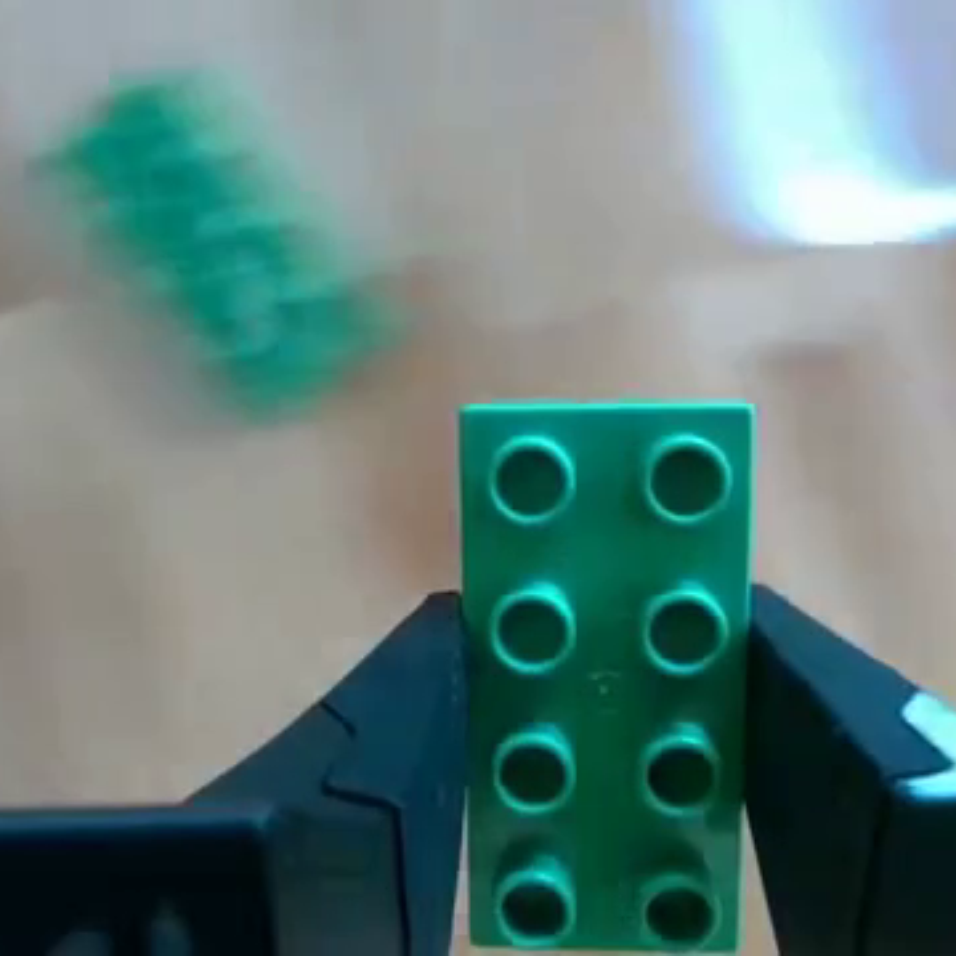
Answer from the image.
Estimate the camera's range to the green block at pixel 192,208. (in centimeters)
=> The camera is 17.8 cm from the green block at pixel 192,208.
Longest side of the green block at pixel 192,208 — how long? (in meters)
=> Looks like 0.074 m.
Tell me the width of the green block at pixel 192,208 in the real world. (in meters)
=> Close to 0.038 m.
